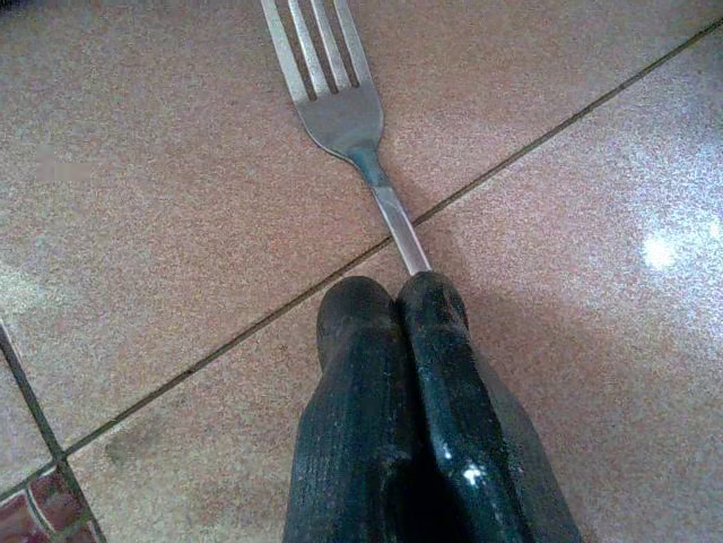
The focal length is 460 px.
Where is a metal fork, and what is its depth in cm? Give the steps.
Location: (342, 119)
Opposite edges: (317, 144), (382, 122)
Span in pixels = sqrt((382 - 317)^2 + (144 - 122)^2) = 69 px
True span: about 1.9 cm
Distance = focal length * true span / span in pixels = 460 * 1.9 / 69 = 12.7 cm
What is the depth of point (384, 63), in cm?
12.9
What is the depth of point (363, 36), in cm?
13.1
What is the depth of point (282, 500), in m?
0.096
